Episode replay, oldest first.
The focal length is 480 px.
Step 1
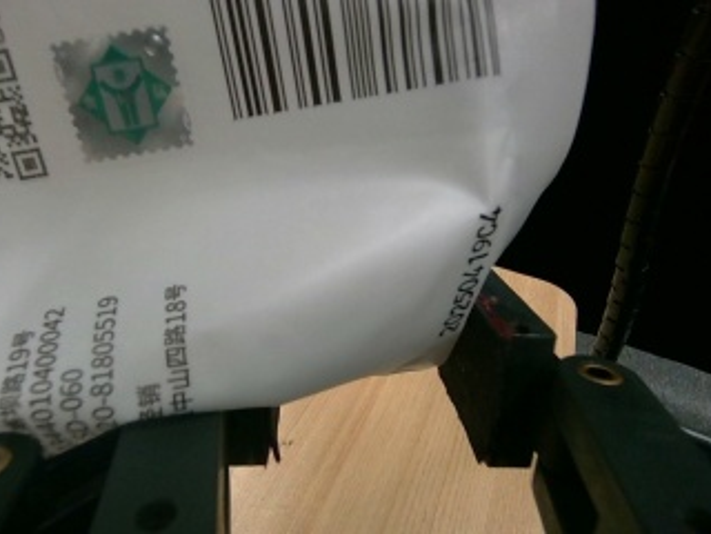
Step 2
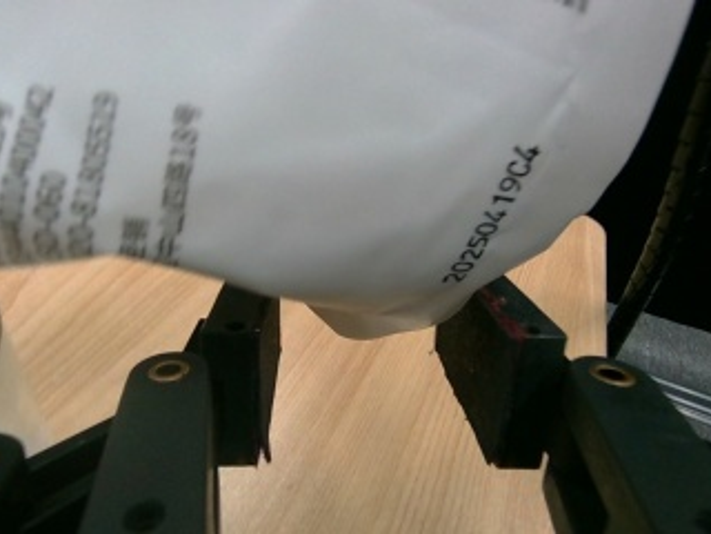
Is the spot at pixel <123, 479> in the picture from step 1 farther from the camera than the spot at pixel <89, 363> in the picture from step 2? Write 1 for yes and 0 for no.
0
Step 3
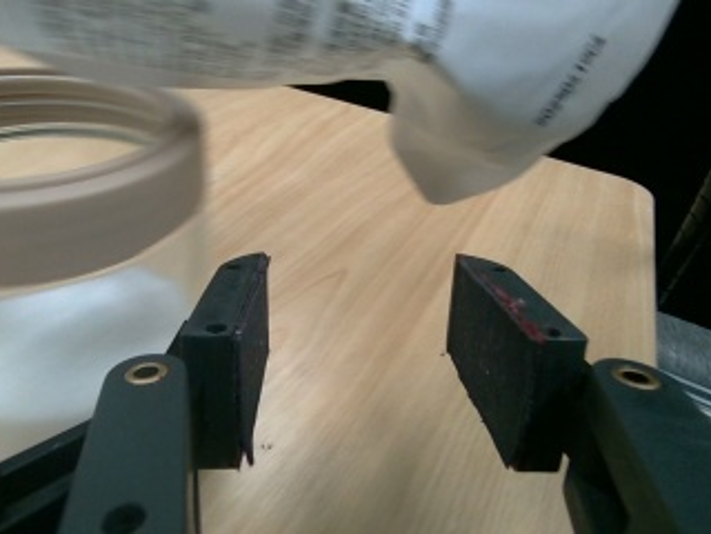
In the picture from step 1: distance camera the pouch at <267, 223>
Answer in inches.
About 2.6 inches
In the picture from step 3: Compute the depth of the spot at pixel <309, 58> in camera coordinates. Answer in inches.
About 3.4 inches
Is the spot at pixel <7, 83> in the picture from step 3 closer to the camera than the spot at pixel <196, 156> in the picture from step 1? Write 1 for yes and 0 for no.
0
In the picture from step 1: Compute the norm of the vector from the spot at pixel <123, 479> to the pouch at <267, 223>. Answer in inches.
About 1.4 inches
